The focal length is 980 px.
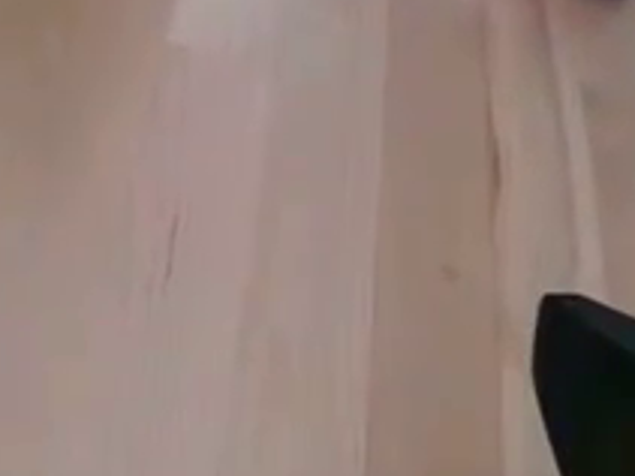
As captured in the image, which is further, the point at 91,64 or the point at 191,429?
the point at 91,64

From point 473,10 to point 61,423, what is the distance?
0.279 meters

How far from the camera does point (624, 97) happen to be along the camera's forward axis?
1.519 feet

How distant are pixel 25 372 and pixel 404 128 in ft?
0.618

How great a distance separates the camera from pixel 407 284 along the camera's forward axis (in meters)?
0.358

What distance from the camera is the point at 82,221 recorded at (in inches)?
12.56

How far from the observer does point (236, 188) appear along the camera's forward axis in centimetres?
35.1

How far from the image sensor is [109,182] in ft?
1.087

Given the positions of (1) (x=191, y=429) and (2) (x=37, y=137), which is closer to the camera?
(1) (x=191, y=429)

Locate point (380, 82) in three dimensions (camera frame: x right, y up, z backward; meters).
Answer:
(0.024, 0.064, -0.409)

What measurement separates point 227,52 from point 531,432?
17.9 cm

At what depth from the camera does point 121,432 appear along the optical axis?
28.6cm

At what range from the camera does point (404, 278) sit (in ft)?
1.177

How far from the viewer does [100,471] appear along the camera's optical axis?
0.909ft

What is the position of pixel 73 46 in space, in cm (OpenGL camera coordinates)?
(-9.3, 7.3, -35.7)

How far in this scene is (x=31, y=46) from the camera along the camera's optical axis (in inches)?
13.75

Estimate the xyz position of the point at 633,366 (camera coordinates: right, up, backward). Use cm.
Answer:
(2.7, -1.1, -9.4)

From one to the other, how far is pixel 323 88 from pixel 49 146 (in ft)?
0.391

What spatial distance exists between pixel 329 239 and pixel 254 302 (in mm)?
42

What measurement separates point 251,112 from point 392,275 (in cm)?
8.2
